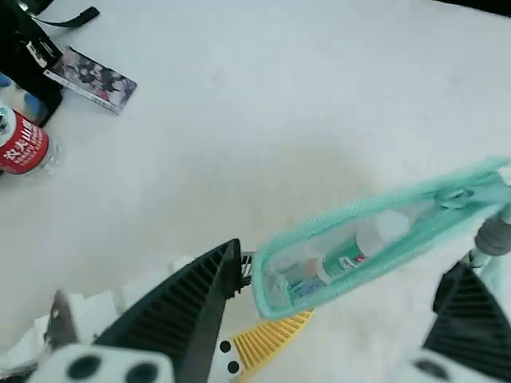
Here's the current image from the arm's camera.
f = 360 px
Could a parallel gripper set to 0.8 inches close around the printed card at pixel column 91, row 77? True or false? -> false
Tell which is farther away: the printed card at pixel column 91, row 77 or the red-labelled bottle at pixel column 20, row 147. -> the printed card
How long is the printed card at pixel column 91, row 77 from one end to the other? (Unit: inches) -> about 3.9 inches
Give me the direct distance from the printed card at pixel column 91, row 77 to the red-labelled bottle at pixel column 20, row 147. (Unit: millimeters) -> about 125 millimeters
